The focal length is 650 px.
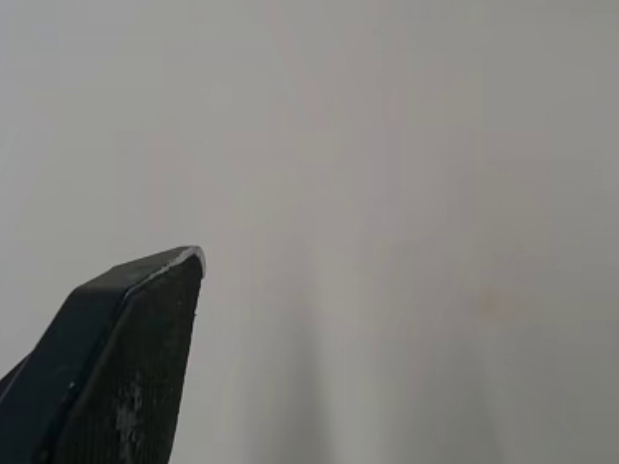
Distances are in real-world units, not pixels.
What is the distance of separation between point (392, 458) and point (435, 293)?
4.0cm

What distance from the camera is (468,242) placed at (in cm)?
16.3

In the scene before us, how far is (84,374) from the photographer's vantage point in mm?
65

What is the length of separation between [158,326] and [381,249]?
0.300ft

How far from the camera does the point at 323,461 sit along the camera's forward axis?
14.3cm

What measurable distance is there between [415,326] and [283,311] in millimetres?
32

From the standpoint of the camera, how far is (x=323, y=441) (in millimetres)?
145

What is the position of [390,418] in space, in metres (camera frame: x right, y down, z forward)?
(0.018, 0.042, 0.145)

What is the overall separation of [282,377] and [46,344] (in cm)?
8.9

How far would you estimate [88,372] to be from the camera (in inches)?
2.56

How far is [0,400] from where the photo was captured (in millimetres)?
64

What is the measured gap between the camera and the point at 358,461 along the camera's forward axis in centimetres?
14.2

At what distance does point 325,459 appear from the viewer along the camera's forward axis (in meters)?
0.143

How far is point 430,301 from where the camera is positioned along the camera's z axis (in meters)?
0.157

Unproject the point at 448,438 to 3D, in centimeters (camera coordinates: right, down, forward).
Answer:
(3.0, 4.5, 14.1)

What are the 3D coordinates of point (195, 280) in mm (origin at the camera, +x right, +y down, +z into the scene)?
(-17, 7, 103)
